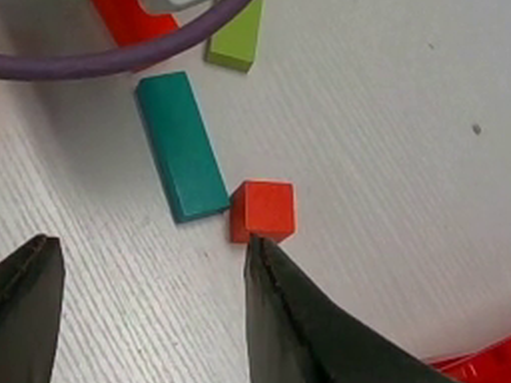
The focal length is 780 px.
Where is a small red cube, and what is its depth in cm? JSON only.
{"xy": [262, 206], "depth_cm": 37.3}
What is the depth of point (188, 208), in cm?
38.0
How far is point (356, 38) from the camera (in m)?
0.450
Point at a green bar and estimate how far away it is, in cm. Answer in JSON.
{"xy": [196, 192], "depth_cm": 38.3}
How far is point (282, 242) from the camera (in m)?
0.398
